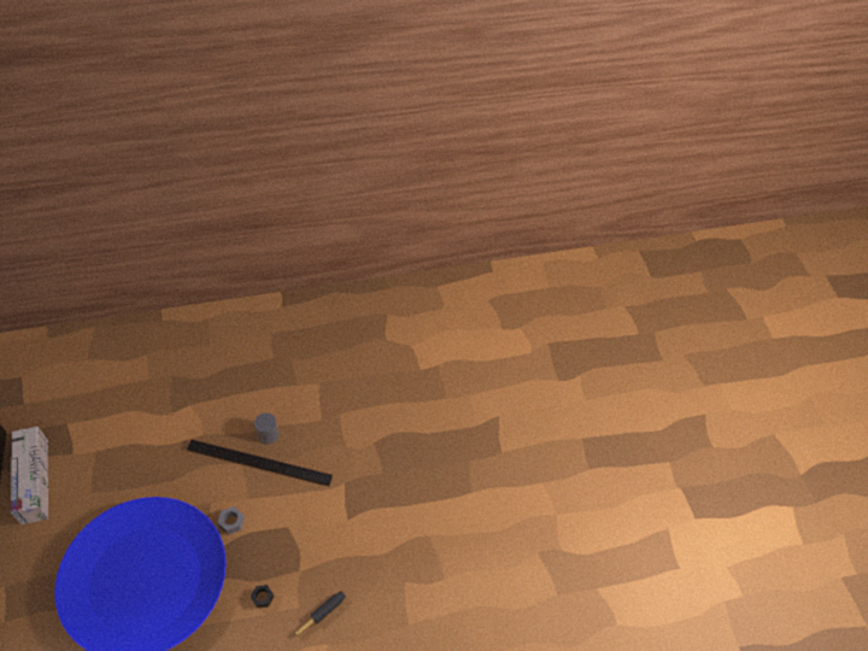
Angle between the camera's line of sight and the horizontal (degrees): 54°
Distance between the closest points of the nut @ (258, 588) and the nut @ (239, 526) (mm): 55 mm
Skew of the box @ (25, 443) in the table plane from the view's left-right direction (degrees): 75°
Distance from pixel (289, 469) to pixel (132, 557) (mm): 150 mm
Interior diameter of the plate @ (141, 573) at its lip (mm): 134 mm
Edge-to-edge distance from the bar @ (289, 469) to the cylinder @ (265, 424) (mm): 15 mm
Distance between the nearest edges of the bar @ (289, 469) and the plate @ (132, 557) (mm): 53 mm
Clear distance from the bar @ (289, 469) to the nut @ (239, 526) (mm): 44 mm
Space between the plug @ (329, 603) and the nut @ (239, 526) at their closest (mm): 99 mm
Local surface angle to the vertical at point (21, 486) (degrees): 90°
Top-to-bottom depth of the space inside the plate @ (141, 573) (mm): 13 mm
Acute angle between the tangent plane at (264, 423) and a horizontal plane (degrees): 1°
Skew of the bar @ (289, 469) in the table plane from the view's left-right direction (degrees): 14°
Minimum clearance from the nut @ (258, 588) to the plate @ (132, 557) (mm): 24 mm
